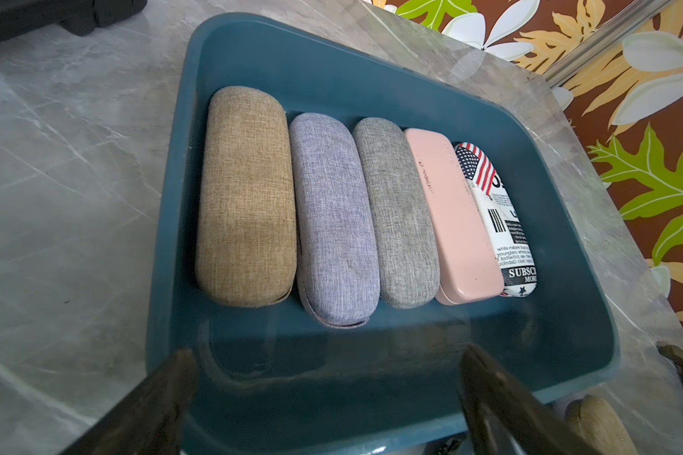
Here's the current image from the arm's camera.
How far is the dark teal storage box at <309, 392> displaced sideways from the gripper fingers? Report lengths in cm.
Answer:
1.0 centimeters left.
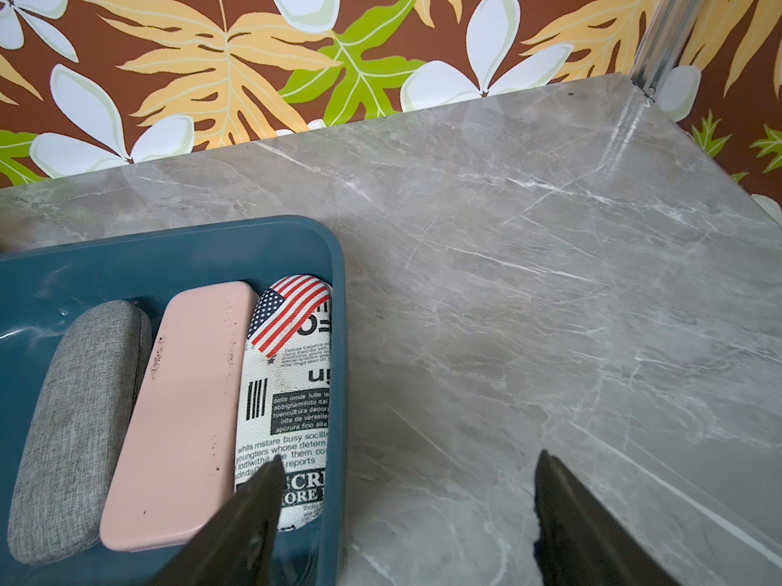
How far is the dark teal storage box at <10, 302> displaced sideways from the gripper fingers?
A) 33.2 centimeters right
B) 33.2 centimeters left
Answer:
B) 33.2 centimeters left
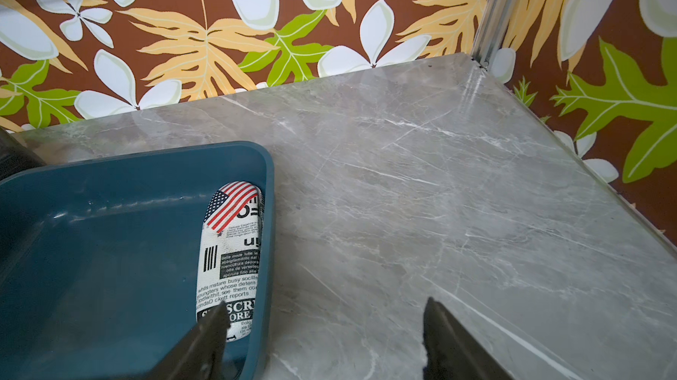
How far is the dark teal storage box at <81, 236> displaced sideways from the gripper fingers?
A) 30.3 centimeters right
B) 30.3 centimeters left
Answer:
B) 30.3 centimeters left
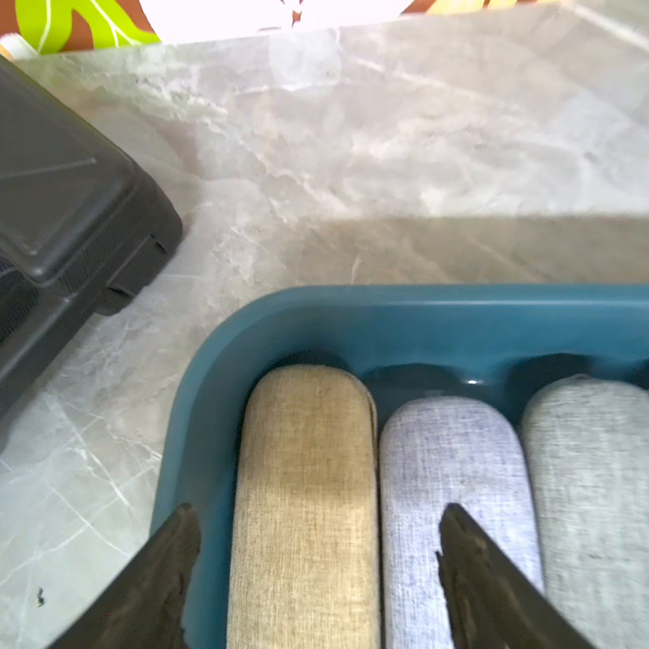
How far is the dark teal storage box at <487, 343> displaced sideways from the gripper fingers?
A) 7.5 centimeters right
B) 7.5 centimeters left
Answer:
A) 7.5 centimeters right
